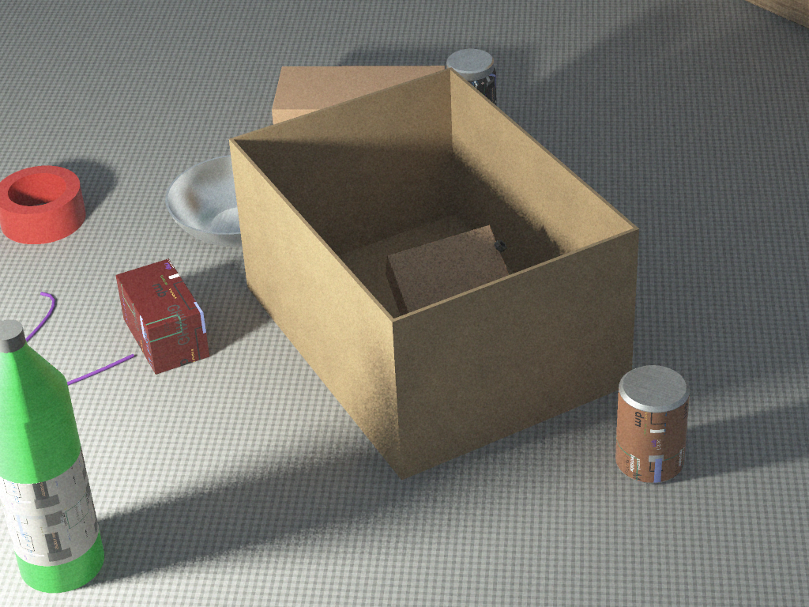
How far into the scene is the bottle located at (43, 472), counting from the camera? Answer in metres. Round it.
roughly 1.6 metres

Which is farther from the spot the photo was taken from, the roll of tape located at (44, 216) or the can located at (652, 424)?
the roll of tape

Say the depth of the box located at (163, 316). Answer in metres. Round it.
roughly 2.0 metres

